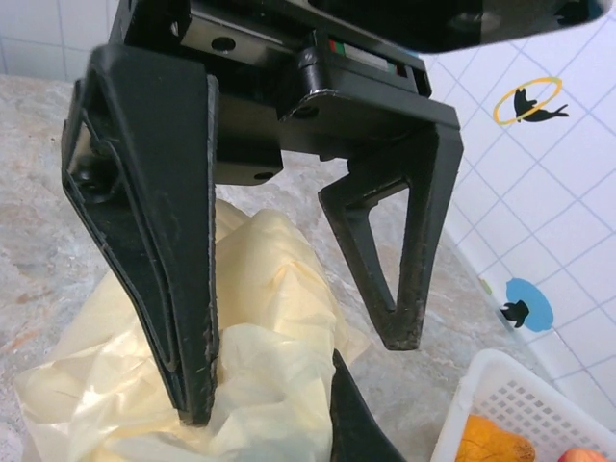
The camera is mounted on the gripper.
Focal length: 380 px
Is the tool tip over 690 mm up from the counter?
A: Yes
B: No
B
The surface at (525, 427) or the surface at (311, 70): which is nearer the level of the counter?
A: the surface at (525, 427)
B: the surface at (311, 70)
A
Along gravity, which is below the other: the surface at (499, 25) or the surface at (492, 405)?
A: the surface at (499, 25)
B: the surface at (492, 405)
B
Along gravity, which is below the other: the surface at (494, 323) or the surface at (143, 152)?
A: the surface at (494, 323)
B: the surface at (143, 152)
A
